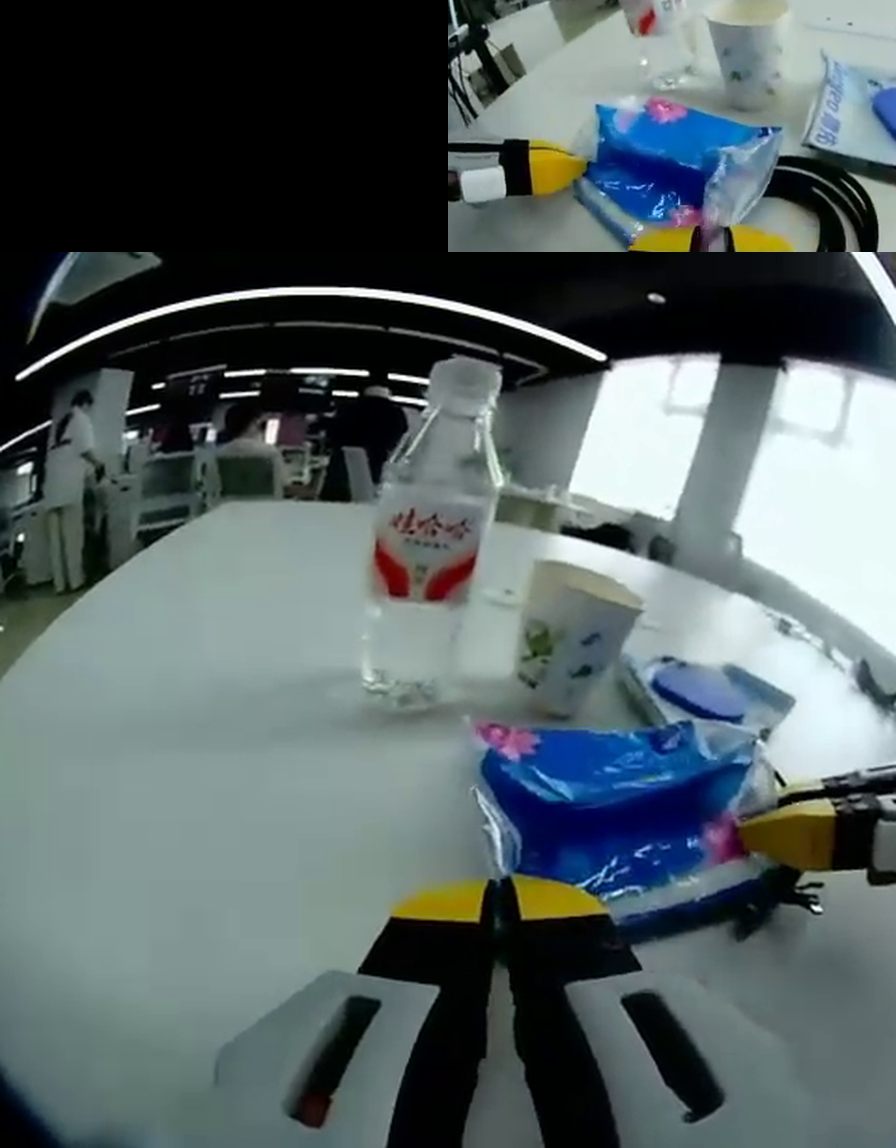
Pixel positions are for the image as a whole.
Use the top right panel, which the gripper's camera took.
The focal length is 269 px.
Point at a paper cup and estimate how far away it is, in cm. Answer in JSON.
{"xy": [748, 47], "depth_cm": 17.7}
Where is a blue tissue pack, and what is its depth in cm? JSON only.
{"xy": [670, 161], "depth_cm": 15.4}
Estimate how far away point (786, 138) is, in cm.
19.1
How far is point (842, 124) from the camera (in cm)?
17.5
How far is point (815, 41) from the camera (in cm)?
29.6
